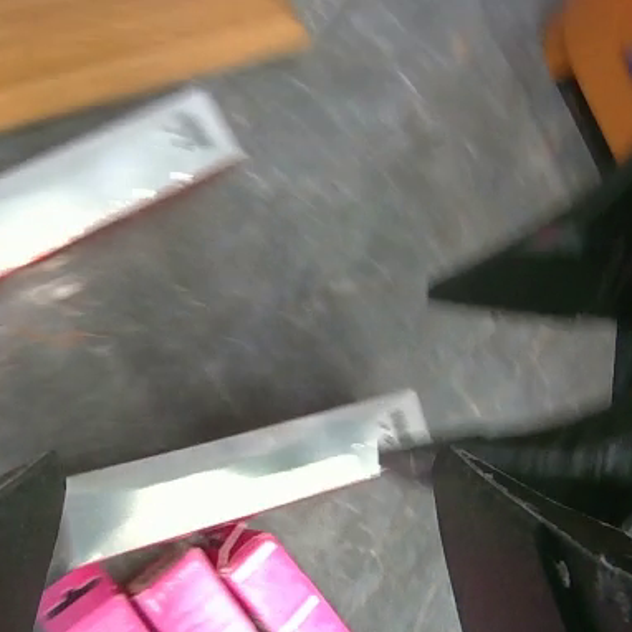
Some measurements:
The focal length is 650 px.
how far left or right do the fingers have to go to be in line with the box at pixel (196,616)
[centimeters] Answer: Left 3 cm
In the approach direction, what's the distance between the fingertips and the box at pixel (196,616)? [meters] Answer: Roughly 0.03 m
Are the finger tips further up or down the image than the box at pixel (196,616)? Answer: Up
